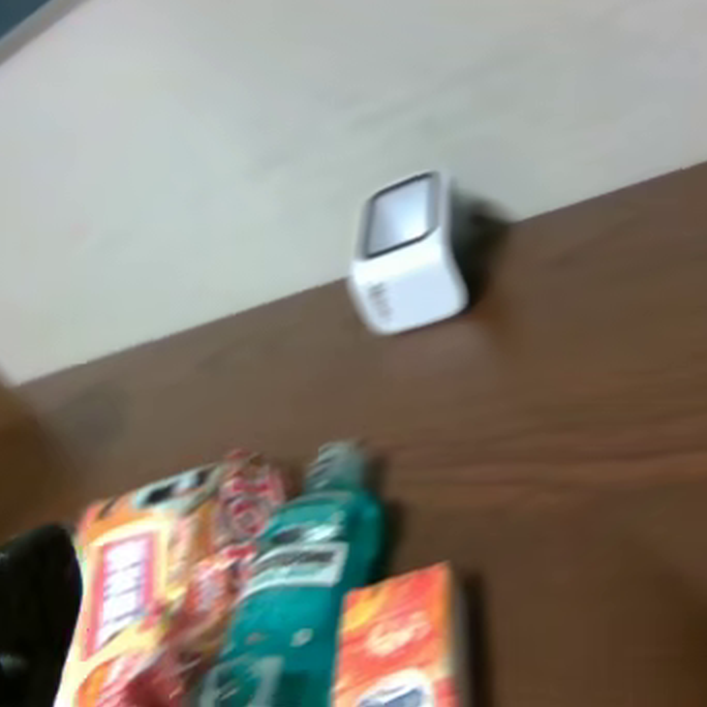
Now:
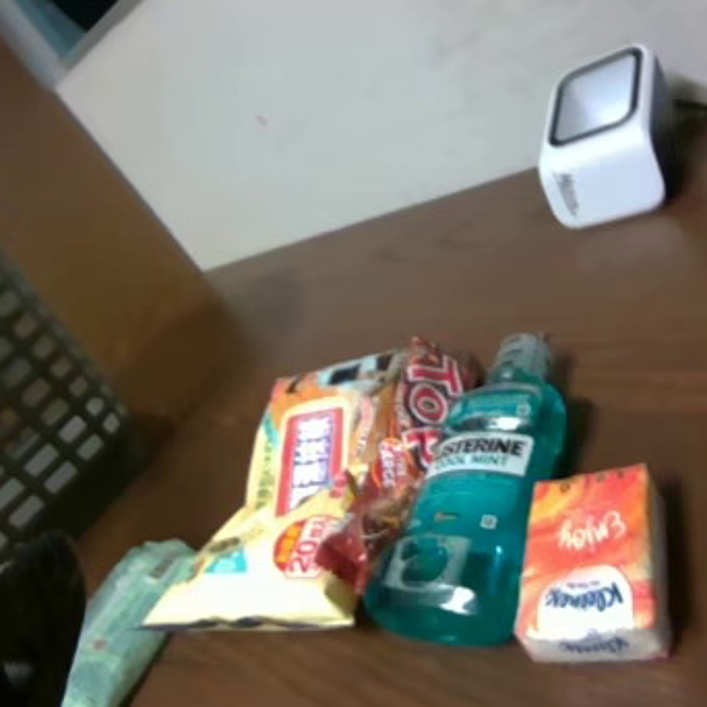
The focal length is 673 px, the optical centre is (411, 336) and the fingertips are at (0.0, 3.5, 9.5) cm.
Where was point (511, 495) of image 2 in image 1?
[324, 606]
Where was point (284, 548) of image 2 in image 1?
[88, 695]
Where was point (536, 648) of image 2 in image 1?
out of view
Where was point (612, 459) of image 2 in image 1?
[421, 559]
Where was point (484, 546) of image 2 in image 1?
[297, 664]
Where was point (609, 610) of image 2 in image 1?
out of view
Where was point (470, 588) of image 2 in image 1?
out of view
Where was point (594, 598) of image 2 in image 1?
[402, 702]
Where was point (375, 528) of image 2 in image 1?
[188, 658]
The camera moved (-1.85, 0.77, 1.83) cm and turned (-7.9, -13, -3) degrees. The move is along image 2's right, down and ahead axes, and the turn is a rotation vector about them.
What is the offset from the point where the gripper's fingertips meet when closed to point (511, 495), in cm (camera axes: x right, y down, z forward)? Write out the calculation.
In image 1: (324, 606)
Lens distortion: small
Corrected for the turn = (324, 606) rotated by (7.9, 13, 3) degrees = (467, 501)
Parallax in x = 467 - 511 = -44 px
Pixels from centre = 467 - 411 = 56 px
Depth = (focal length * move right - pixels from centre * move ahead) / parallax = (673 * (-1.85) - 56 * 1.83) / (-44) = (-1245.05 - 102.48) / (-44) = -1347.53 / (-44) = 30.6 cm
Right of the camera = (x - centre x) * depth / focal length = (511 - 411) * 30.6 / 673 = 4.5 cm
Down from the camera = (y - centre y) * depth / focal length = (495 - 336) * 30.6 / 673 = 7.2 cm
Offset = (right, down, depth) - fingertips = (4.5, 7.2, 30.6) - (0.0, 3.5, 9.5) = (4.5, 3.7, 21.1) cm
Would the fingertips close on that exact spot? no
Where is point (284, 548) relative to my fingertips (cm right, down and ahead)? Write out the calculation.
In image 1: (88, 695)
Lens distortion: small, but the point shifts too little to triangulate reliably
Estimated depth ≈ 34.4 cm
Right of the camera = (x - centre x) * depth / focal length = (284 - 411) * 34.4 / 673 = -6.5 cm
Down from the camera = (y - centre y) * depth / focal length = (548 - 336) * 34.4 / 673 = 10.8 cm
Offset = (right, down, depth) - fingertips = (-6.5, 10.8, 34.4) - (0.0, 3.5, 9.5) = (-6.5, 7.3, 24.9) cm
Would the fingertips close on that exact spot? no
